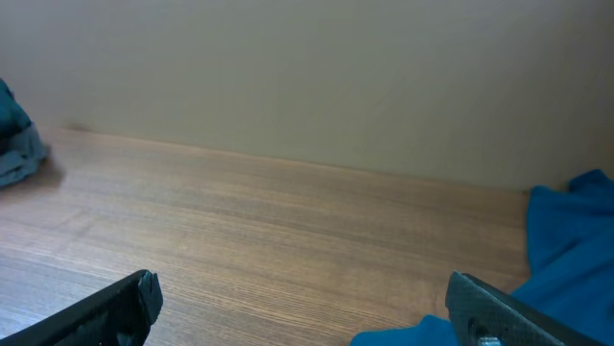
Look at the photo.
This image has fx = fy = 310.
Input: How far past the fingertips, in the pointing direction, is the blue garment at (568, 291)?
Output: 17.8 centimetres
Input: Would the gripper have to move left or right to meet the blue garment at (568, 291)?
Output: right
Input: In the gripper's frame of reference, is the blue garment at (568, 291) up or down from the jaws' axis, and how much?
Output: 18.3 centimetres down
